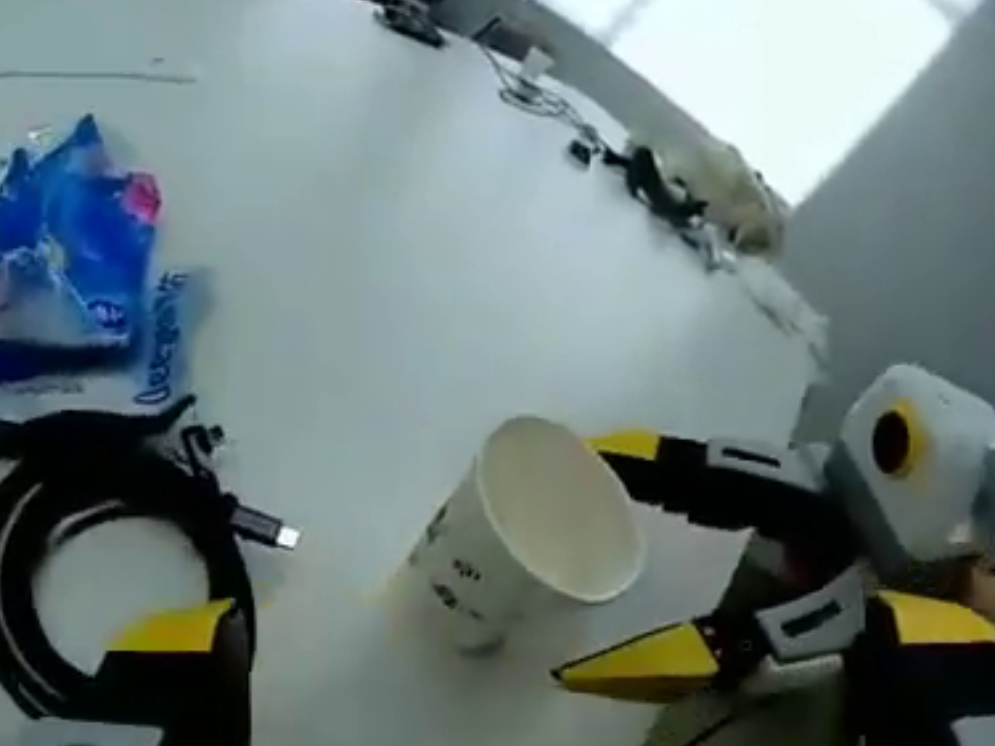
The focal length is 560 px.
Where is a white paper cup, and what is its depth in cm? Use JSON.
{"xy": [493, 567], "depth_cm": 16.3}
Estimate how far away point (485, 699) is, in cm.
19.8
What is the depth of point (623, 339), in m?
0.516
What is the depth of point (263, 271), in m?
0.286
